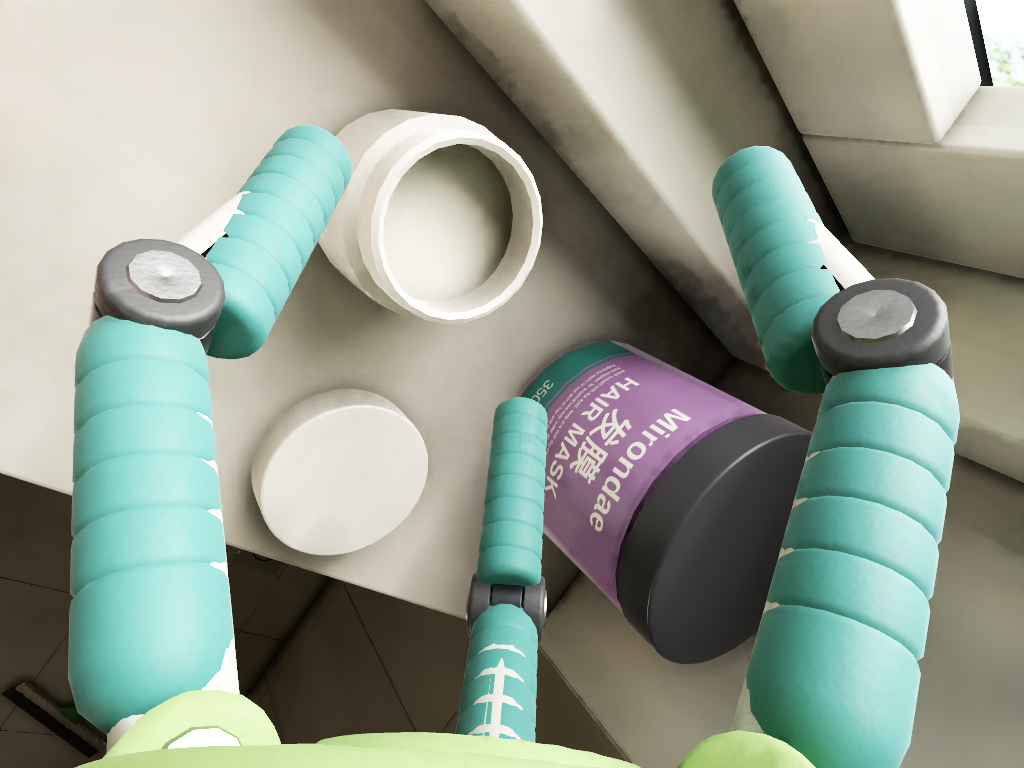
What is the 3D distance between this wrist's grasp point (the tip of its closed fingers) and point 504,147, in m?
0.05

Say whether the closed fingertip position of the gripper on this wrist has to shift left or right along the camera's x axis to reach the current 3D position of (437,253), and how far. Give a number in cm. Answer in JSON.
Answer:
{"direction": "left", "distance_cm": 2.3}

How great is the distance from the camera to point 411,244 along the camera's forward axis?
0.17 m

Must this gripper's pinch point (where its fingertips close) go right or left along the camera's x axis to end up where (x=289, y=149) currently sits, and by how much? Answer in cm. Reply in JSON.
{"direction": "left", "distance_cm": 4.0}

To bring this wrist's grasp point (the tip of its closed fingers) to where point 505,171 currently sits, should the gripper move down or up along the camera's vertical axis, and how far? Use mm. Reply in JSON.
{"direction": "up", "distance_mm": 37}

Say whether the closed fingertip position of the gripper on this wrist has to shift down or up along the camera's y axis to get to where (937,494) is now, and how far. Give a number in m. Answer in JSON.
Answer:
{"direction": "down", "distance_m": 0.030}

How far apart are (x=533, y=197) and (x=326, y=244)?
5.8 centimetres

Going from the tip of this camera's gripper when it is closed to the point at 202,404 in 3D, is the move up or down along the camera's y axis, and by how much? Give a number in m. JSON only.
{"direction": "down", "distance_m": 0.021}

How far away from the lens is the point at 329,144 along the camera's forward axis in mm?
111

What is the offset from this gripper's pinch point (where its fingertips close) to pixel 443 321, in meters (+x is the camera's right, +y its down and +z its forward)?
(-0.020, 0.003, 0.037)

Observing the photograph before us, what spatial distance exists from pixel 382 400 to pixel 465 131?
0.10m

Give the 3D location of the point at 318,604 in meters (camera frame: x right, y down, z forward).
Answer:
(-0.429, 0.489, 1.411)

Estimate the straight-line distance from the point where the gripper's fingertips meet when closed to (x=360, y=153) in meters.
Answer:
0.06

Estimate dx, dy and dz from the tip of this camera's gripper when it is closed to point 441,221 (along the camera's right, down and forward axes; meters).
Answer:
(-0.022, -0.025, 0.043)

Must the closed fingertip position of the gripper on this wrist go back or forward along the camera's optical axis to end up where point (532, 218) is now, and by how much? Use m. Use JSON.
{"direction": "forward", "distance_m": 0.040}

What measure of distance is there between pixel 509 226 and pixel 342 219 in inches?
1.95

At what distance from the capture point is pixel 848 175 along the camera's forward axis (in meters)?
0.21

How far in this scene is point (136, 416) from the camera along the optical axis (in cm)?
6.7

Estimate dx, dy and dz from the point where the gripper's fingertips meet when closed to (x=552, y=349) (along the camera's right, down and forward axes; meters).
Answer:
(0.013, 0.005, 0.121)

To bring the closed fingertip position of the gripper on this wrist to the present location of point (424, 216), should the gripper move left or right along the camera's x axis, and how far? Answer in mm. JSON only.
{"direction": "left", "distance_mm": 26}
